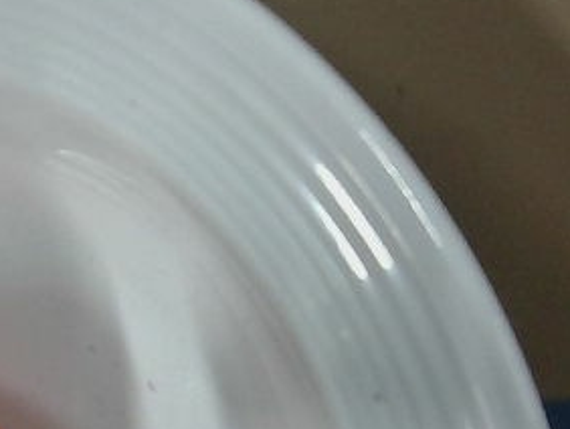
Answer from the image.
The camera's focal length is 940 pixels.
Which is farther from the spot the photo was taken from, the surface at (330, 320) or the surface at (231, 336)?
surface at (231, 336)

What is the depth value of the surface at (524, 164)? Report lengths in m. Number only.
0.147

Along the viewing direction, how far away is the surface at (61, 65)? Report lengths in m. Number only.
0.143

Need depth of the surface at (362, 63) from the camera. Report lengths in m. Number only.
0.154

